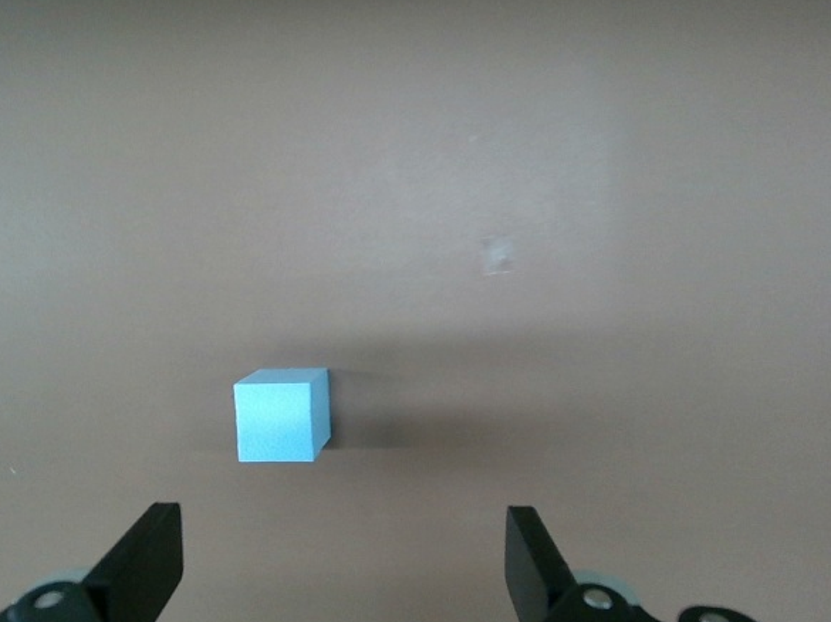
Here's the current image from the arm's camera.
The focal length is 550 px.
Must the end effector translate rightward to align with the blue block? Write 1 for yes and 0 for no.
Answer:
0
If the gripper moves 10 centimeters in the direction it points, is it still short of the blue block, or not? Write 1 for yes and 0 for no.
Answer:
1
